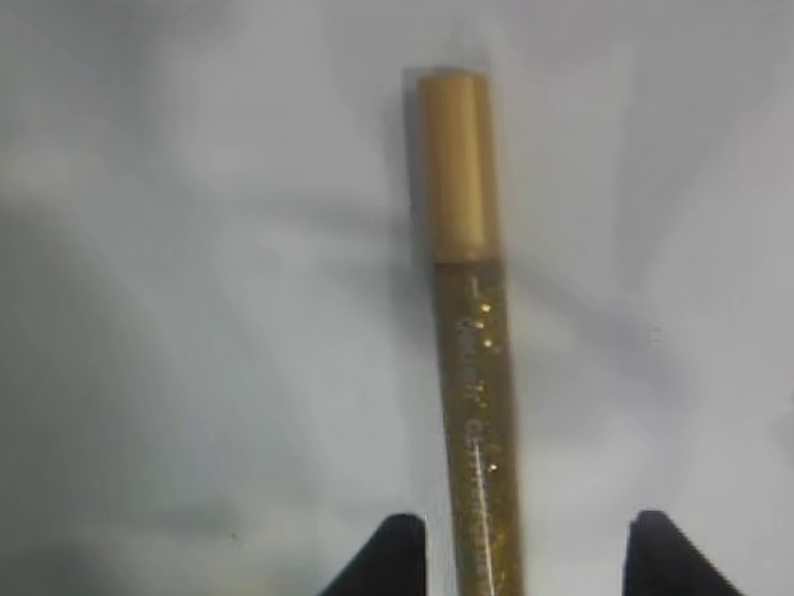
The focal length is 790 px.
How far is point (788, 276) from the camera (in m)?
0.16
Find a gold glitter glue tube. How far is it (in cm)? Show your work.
Pixel: (471, 310)
Endpoints: (442, 386), (511, 381)
Apparent size = √((511 − 442)² + (386 − 381)²) = 69 px
Real size ≈ 1.4 cm
Depth = focal length × real size ÷ apparent size = 790 × 1.4 ÷ 69 = 16.0 cm
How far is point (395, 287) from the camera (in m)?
0.16
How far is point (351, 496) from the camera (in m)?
0.17
